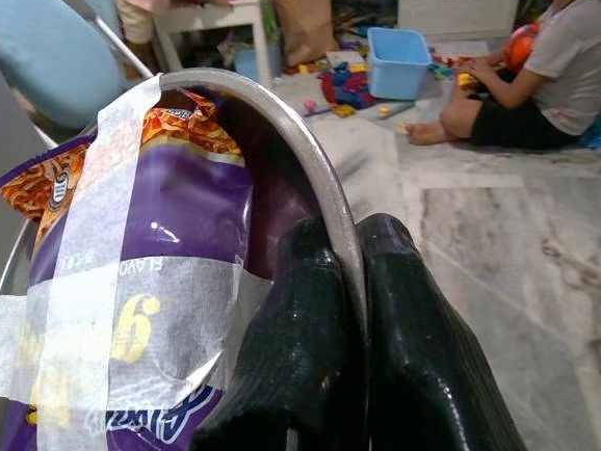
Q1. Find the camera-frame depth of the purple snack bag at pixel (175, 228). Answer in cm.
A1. 10.7 centimeters

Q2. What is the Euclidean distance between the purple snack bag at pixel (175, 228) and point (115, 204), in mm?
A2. 21 millimeters

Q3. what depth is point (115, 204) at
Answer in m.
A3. 0.115 meters

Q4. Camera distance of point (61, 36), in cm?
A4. 95.0 centimeters

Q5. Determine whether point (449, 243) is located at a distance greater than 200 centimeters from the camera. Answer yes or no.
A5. no

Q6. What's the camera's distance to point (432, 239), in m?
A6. 1.136 meters

